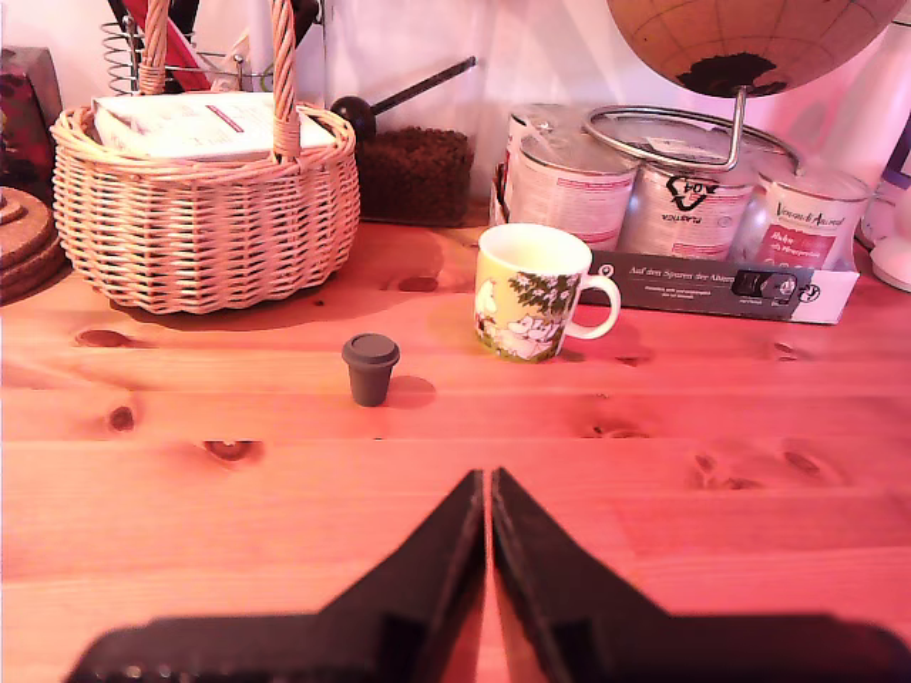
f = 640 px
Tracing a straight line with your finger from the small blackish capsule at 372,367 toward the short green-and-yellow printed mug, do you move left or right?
right
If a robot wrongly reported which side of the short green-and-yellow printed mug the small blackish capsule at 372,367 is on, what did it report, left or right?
right
